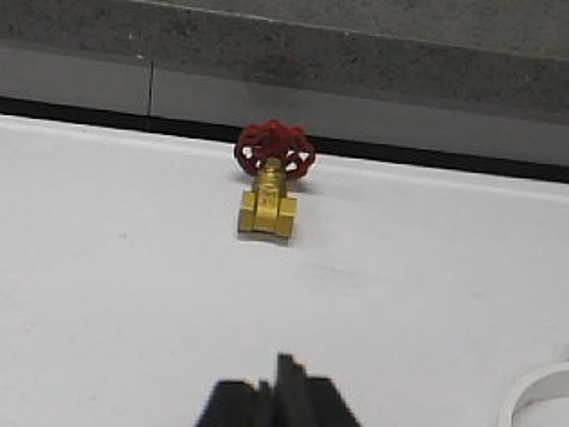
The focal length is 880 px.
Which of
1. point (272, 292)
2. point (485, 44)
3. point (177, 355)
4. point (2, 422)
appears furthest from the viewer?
point (485, 44)

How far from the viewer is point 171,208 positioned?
54.7cm

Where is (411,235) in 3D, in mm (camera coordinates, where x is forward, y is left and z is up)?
(560, -80, -14)

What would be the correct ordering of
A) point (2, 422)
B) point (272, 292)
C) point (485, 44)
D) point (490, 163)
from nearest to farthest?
point (2, 422) < point (272, 292) < point (485, 44) < point (490, 163)

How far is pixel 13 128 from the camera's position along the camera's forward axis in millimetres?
591

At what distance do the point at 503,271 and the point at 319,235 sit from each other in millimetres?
114

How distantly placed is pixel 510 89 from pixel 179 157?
224 mm

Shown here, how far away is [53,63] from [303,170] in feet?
0.59

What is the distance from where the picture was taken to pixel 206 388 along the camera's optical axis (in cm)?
43.4

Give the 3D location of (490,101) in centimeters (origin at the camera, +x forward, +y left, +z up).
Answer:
(59.6, -13.8, 7.5)

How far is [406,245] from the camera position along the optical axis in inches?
21.67

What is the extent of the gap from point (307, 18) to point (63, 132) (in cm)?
18.0

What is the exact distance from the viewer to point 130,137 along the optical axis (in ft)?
1.97

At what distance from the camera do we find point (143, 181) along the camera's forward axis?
56.4 centimetres

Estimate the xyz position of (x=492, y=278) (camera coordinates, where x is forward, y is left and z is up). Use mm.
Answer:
(536, -126, -39)

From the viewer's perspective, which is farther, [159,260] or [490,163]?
[490,163]

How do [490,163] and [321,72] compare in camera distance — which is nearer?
[321,72]

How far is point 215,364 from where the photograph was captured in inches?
17.60

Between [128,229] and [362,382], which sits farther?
[128,229]

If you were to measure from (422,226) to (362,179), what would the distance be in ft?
0.19

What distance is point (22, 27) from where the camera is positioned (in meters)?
0.57

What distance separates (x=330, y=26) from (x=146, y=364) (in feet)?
0.82

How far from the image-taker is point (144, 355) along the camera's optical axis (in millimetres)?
445
